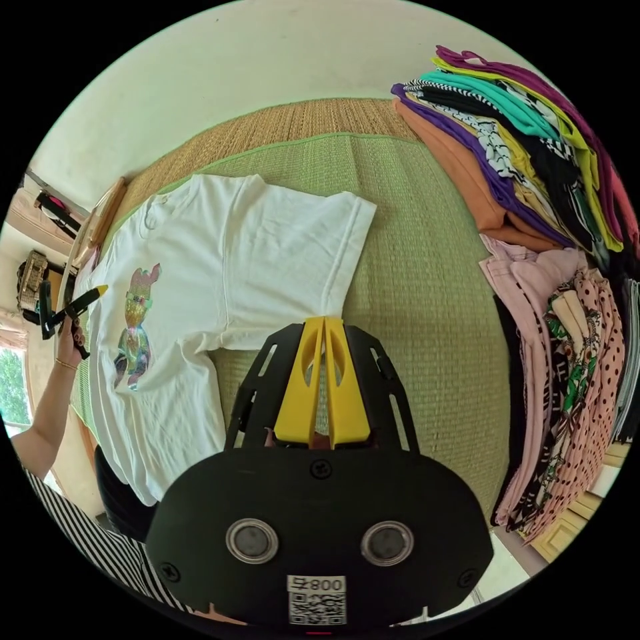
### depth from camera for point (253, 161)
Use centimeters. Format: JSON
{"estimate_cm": 26.7}

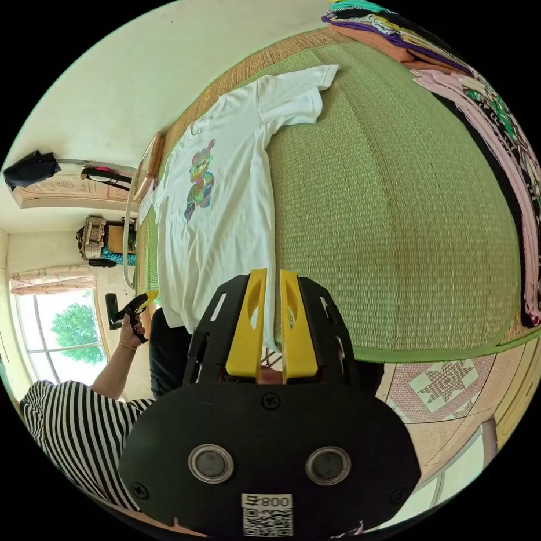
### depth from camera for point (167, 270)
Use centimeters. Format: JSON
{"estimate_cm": 52.2}

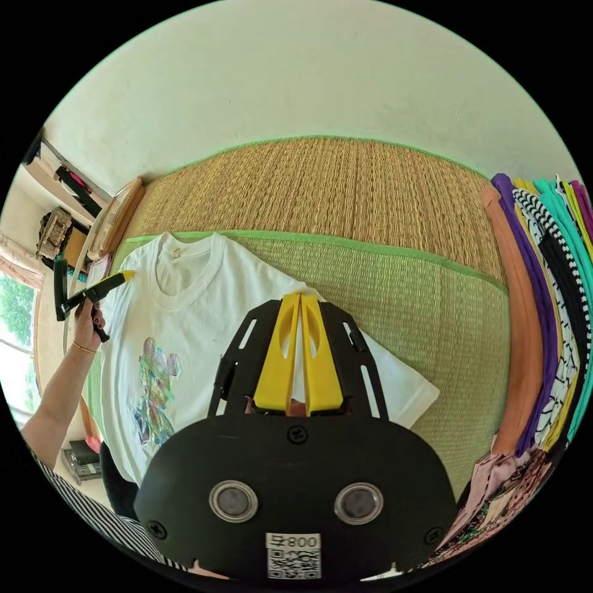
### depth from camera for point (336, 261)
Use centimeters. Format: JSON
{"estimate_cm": 21.7}

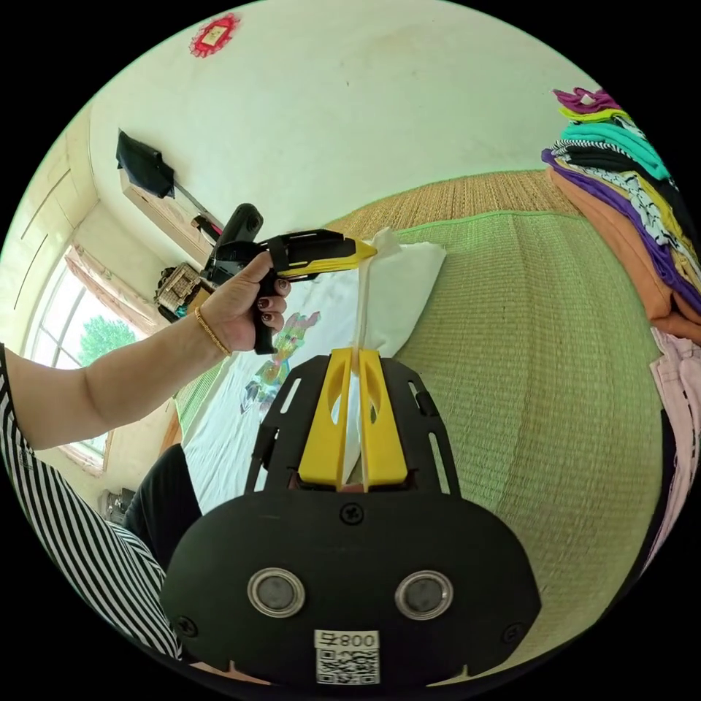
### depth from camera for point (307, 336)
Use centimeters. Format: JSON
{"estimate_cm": 39.4}

